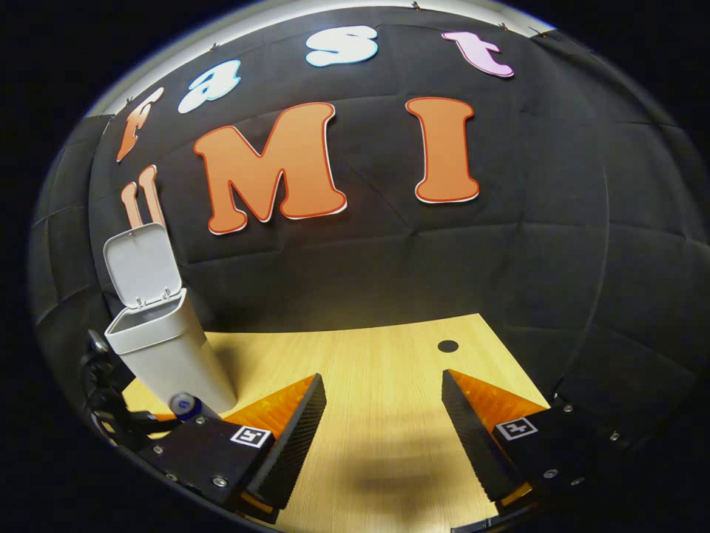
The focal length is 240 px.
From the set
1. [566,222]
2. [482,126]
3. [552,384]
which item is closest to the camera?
[482,126]

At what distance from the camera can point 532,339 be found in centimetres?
53.8

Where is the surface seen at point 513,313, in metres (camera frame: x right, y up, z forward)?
(0.426, -0.143, 0.526)

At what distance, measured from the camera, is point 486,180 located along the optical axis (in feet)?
1.31

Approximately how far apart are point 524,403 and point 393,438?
0.36m

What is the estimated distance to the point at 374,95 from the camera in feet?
1.07

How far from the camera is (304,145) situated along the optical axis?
1.214 ft

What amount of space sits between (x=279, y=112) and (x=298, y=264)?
1.167 feet

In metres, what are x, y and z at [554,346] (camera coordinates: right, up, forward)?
(0.642, -0.291, 0.525)

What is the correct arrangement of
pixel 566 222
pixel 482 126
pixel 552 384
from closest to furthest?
pixel 482 126 < pixel 566 222 < pixel 552 384

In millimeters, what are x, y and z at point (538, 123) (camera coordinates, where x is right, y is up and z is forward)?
(420, 393, 331)

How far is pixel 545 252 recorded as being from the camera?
1.456 ft

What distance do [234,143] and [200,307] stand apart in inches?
19.25

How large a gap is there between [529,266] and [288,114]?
0.64 meters

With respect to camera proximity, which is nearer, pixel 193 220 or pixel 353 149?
pixel 353 149

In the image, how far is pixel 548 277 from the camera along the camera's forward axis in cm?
46.6

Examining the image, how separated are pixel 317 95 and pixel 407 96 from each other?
0.538 ft

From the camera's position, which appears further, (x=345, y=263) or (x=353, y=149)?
(x=345, y=263)

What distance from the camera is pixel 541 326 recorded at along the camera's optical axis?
52.1 centimetres

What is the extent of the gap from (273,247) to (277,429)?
0.44 metres

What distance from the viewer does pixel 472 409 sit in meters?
0.08

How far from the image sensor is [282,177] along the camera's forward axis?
0.40 m

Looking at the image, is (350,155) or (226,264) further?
(226,264)
